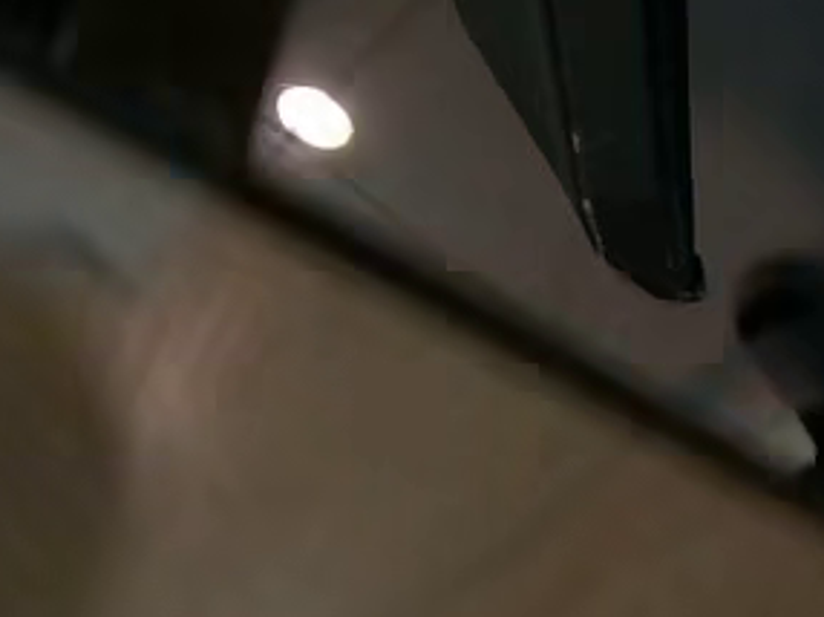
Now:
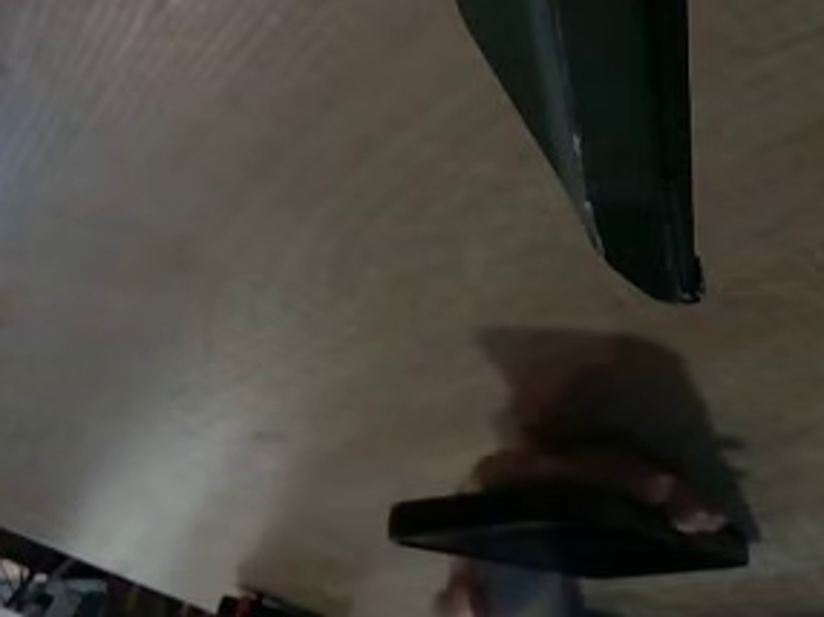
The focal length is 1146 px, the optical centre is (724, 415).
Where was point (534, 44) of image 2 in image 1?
on the gripper
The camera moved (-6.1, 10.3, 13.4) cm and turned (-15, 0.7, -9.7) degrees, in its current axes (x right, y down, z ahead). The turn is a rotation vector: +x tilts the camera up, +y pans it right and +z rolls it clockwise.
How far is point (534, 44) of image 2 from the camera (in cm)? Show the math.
Match in image 1: it moves with the camera, so can't triangulate
Estimated depth ≈ 7.3 cm
